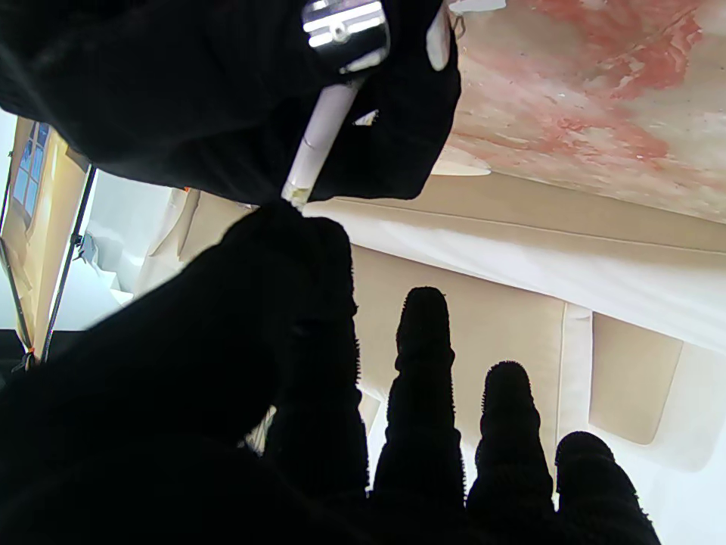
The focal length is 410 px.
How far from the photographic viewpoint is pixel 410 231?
64.1cm

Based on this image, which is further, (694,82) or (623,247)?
(623,247)

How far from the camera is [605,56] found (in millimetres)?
201

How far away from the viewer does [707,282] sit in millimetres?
396

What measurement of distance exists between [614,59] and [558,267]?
324 millimetres

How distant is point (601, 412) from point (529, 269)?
7.23 inches

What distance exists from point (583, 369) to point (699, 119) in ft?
1.025

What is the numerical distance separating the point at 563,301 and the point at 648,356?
0.108 metres

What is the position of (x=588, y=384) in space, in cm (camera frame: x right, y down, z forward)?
(25.9, 12.8, 44.8)

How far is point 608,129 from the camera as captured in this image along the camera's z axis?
288mm

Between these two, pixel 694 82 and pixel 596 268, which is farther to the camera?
pixel 596 268

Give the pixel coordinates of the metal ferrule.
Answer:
(345, 26)

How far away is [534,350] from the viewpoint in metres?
0.494

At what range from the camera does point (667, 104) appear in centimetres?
22.1

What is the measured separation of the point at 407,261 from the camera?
0.655 metres

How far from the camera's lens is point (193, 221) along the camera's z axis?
0.995 m

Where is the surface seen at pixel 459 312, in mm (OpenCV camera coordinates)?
(137, 56, 571)

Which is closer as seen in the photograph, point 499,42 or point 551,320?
point 499,42
